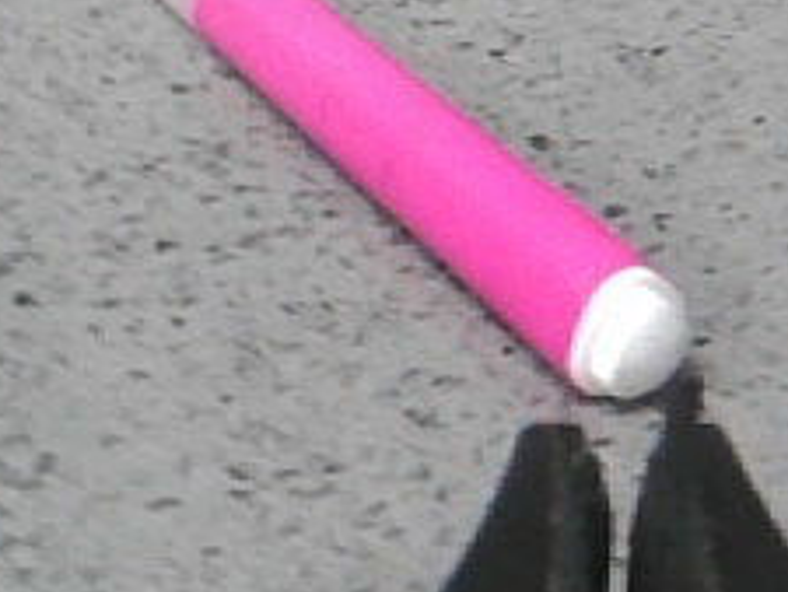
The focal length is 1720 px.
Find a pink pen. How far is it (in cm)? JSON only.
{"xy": [394, 134], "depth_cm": 20.8}
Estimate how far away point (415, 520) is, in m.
0.18
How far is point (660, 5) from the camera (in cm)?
25.4
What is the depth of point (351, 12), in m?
0.26
